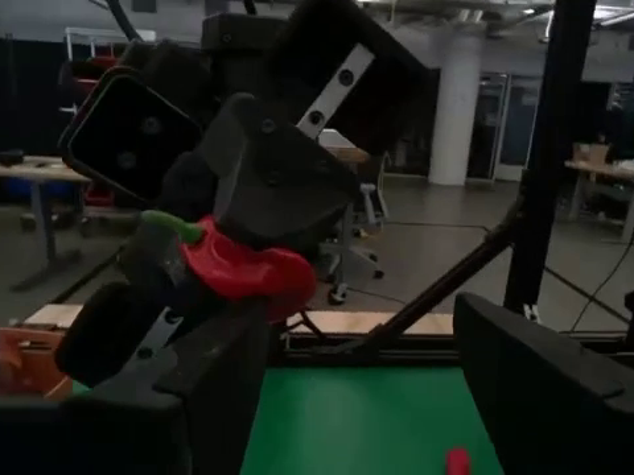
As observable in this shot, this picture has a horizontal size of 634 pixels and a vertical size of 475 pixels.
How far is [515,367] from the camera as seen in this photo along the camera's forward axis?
0.257ft

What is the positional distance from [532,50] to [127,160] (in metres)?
5.819

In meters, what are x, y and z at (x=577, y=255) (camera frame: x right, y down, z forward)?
(2.372, 0.162, 3.795)

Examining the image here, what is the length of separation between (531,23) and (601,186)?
213.3 centimetres

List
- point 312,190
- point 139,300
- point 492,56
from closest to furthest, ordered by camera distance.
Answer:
point 312,190
point 139,300
point 492,56

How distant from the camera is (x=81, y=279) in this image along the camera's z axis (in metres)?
3.000

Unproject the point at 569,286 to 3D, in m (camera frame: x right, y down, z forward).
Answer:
(1.898, 0.372, 3.132)

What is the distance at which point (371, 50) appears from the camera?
0.166 meters

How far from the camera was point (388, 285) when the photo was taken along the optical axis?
2996 mm

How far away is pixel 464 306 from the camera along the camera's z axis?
0.337 ft

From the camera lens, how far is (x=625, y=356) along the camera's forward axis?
2.169 ft

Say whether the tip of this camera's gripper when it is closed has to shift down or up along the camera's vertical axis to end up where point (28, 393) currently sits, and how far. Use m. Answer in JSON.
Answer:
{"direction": "down", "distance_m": 0.147}

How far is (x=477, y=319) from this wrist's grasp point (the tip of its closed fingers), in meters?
0.027

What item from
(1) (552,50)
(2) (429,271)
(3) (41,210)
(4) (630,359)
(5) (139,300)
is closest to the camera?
(5) (139,300)

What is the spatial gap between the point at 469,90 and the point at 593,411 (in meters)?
5.537

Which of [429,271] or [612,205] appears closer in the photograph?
[429,271]

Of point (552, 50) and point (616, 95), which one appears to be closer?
point (552, 50)

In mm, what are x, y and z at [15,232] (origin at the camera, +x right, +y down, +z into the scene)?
(-2760, -41, 3959)

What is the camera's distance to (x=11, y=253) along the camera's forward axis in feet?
11.260

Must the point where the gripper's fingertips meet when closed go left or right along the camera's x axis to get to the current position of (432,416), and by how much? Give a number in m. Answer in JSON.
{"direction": "right", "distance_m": 0.134}

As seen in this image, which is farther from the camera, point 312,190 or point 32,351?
point 32,351

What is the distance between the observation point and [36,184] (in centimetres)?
269.3

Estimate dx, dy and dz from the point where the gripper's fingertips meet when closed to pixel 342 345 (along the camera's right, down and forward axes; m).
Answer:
(0.026, 0.144, 0.540)

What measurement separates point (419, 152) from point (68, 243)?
401.1 centimetres

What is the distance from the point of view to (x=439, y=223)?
14.671 ft

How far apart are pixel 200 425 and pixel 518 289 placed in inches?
24.04

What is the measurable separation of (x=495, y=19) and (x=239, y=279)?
5508mm
